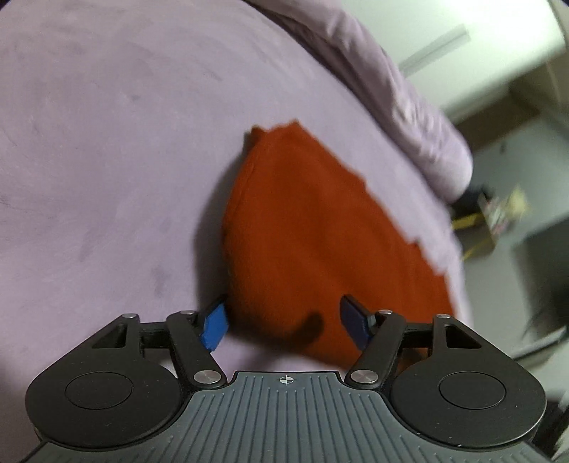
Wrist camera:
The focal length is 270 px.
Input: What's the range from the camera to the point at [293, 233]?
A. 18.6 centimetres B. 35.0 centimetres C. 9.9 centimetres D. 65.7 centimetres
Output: A
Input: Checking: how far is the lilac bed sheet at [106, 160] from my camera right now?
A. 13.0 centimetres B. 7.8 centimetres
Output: A
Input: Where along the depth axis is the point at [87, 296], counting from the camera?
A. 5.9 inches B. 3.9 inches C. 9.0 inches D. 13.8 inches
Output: B
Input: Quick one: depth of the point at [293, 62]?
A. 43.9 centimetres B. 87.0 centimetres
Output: A
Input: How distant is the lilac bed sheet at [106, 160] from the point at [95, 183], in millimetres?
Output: 19 millimetres
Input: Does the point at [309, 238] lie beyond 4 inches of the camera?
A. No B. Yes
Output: B
